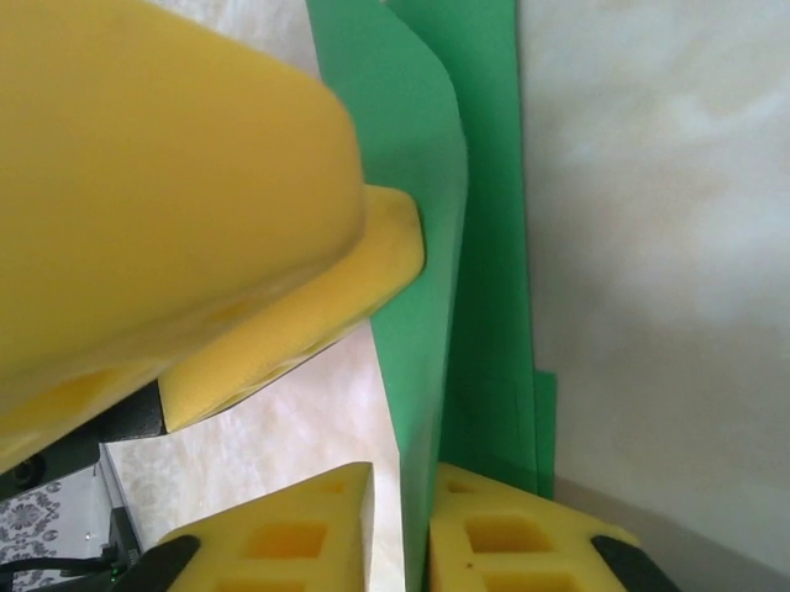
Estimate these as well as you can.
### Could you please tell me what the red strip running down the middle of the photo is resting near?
The strip is green, not red; it's near yellow gripper parts.

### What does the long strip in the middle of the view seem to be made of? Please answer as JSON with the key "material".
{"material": "paper or thin card"}

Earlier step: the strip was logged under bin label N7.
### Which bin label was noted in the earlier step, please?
The bin label noted earlier was N7.

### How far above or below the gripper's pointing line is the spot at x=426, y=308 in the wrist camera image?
2.9 cm up.

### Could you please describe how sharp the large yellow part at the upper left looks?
It looks soft and slightly out of focus.

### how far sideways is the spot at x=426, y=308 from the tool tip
0.6 cm right.

